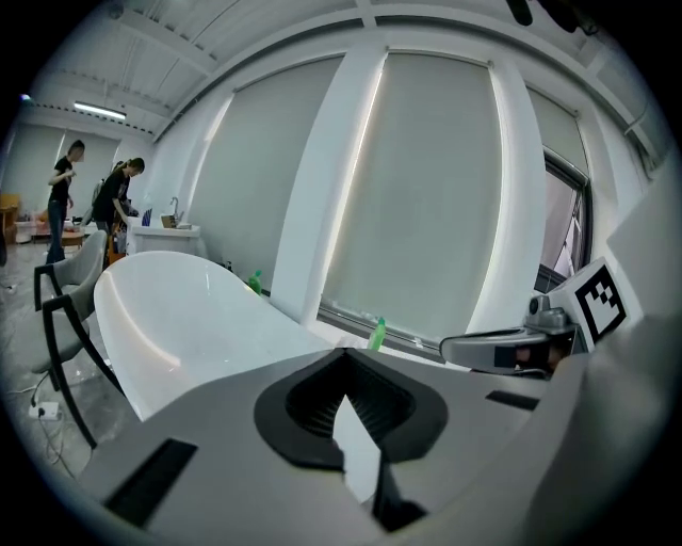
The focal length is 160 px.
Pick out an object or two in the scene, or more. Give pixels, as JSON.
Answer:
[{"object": "bathtub", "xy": [169, 309]}]

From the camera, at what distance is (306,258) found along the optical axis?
0.684 metres

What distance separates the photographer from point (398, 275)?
0.734 m

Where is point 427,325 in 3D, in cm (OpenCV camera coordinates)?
(41.8, 26.9, 70.5)

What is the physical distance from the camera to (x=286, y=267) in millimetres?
718

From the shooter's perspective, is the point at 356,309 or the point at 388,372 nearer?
the point at 388,372

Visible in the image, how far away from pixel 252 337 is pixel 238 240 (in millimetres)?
710

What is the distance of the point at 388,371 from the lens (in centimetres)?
7.4

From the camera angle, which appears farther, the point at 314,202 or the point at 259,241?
the point at 259,241

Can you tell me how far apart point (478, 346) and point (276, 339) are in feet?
2.415

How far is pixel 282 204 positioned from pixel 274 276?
47.0 centimetres

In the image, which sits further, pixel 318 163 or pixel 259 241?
pixel 259 241

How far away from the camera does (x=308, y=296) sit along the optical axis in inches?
28.82

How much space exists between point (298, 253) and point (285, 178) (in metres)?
0.566

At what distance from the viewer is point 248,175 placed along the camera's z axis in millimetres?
983

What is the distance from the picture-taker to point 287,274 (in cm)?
71.9

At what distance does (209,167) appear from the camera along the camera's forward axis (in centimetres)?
113.5

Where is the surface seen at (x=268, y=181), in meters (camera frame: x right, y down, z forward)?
(-0.491, -0.590, 0.936)
